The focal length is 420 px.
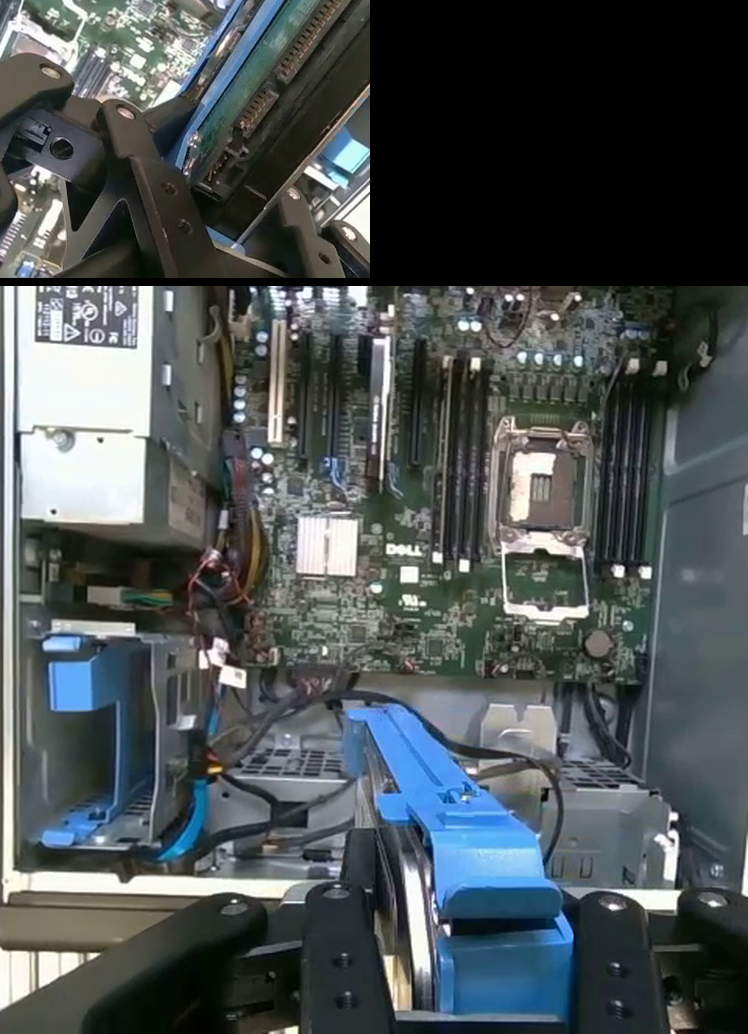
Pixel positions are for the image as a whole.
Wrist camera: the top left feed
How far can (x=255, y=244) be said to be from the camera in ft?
0.397

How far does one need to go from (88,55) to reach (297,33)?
0.391 m

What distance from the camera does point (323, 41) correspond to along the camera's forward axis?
10.6cm

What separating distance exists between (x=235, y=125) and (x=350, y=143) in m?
0.268

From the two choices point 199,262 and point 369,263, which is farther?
point 369,263

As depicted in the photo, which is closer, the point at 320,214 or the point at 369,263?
the point at 369,263

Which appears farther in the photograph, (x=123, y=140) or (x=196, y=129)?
(x=196, y=129)

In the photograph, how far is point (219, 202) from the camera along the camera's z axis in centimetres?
12.2

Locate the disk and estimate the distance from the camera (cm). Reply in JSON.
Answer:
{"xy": [305, 63], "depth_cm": 10.8}

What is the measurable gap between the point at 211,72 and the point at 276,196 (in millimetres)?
58

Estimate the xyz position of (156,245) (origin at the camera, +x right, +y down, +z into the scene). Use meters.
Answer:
(-0.005, 0.019, 0.075)

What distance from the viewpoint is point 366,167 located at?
371mm

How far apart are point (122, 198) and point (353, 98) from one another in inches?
2.47

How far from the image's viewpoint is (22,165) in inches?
4.19

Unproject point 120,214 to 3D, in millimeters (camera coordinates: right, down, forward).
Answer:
(-14, 16, 92)

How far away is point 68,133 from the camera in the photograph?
0.109 metres

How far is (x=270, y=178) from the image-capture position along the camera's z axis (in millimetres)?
117

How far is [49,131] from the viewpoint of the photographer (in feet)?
0.349
